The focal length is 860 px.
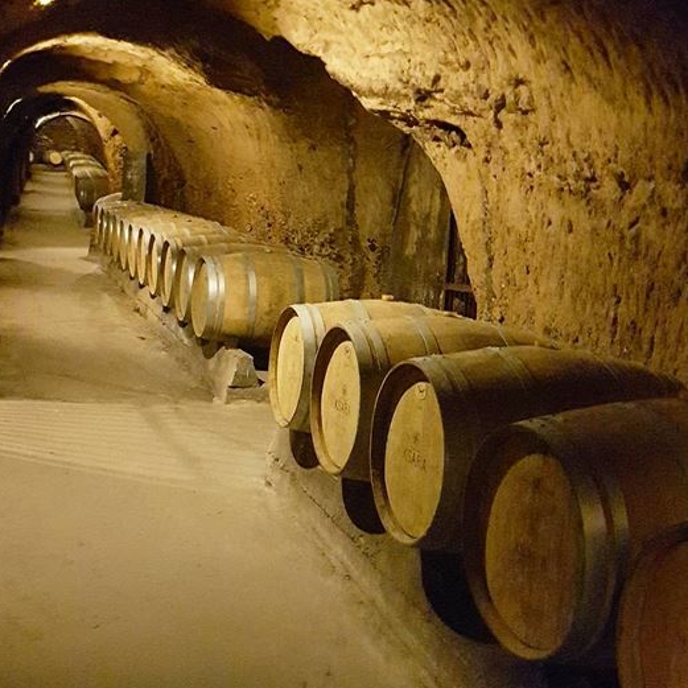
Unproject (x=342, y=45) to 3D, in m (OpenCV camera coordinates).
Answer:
(-0.01, -1.82, 5.29)

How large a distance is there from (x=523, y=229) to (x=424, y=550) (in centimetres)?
213

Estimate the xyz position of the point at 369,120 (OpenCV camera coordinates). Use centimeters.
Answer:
(21, -188, 730)

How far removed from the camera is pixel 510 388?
2859mm

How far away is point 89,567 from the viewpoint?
370 centimetres

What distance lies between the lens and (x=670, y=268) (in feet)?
11.0

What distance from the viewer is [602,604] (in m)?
2.05

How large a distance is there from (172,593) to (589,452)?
6.71 ft

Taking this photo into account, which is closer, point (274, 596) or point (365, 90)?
point (274, 596)

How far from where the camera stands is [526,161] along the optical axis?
14.4 ft

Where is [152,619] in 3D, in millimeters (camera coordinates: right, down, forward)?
(-739, 1065, 3308)

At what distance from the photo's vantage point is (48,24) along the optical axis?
668 centimetres

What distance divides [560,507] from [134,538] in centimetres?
245

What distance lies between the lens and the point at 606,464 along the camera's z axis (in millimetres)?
2132

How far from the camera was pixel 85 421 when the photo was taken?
18.9 feet

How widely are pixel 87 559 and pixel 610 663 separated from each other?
239 centimetres

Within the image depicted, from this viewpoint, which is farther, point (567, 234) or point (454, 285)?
point (454, 285)

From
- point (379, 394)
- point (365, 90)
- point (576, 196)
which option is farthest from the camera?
point (365, 90)

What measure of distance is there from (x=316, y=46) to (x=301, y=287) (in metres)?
1.62

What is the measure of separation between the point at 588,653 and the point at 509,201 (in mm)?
2948

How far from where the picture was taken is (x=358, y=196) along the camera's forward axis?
7553 mm

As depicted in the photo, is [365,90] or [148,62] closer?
[365,90]

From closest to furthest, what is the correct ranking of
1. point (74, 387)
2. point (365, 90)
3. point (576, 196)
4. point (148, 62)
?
point (576, 196) → point (365, 90) → point (74, 387) → point (148, 62)
